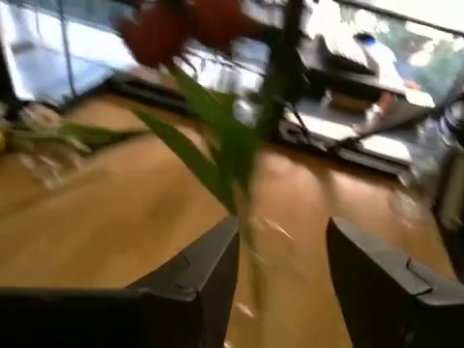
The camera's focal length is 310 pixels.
To line up on the red blooms near column 180, row 23, the camera view shows the gripper should go up.
To be level with the red blooms near column 180, row 23, the gripper must still advance eleven centimetres.
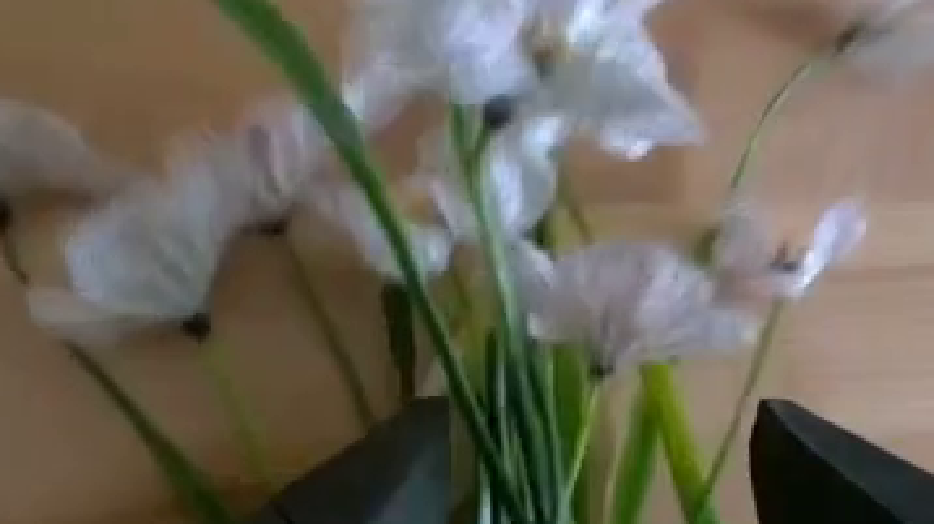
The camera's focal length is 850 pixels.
To line up on the white-pink spray near column 543, row 50, the camera view shows the gripper should go up.
To be level with the white-pink spray near column 543, row 50, the gripper must still advance five centimetres.
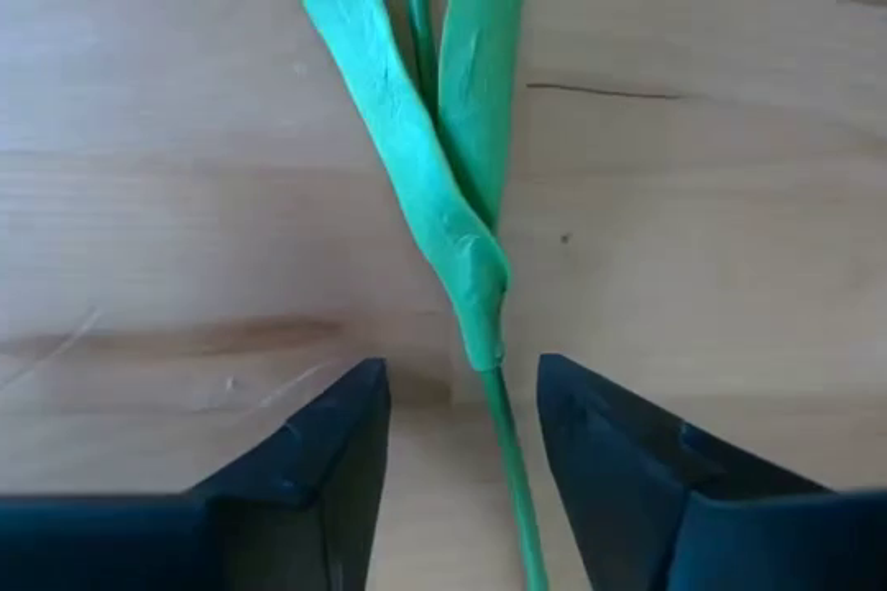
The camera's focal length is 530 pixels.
To line up on the green stem near column 506, row 444, the camera view shows the gripper should go down.
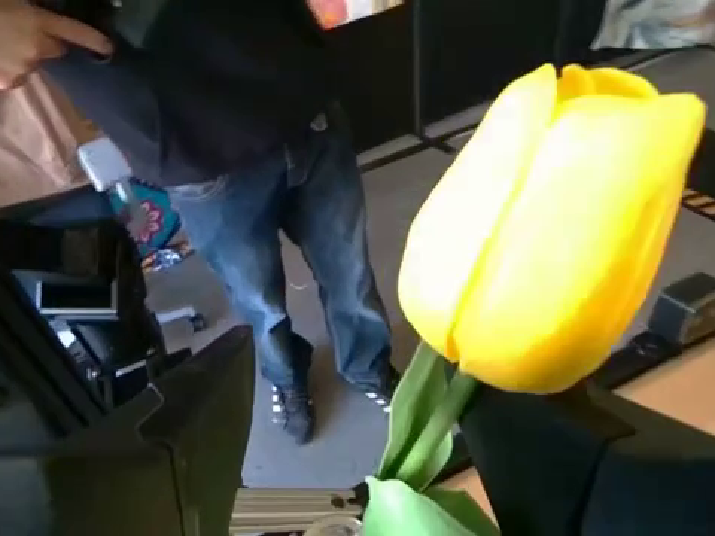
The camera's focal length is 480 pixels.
To line up on the bloom near column 551, row 238, the camera view shows the gripper should go up.
